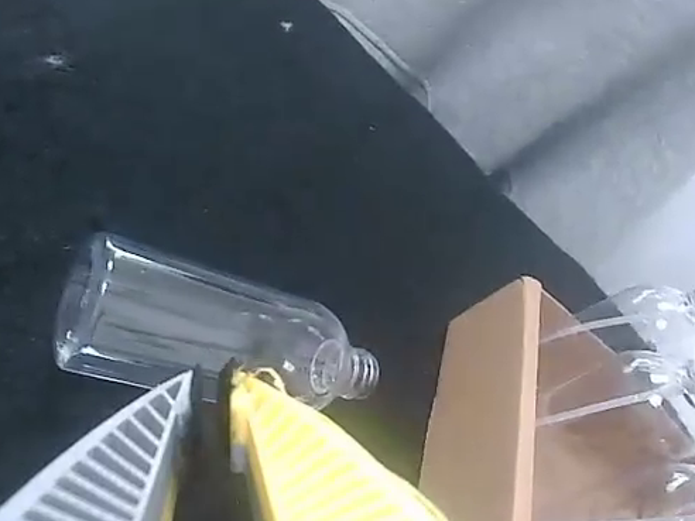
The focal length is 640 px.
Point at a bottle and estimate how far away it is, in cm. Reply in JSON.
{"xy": [146, 315], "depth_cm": 18.9}
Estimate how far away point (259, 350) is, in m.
0.215
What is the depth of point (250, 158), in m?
0.307
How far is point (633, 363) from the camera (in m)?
0.235
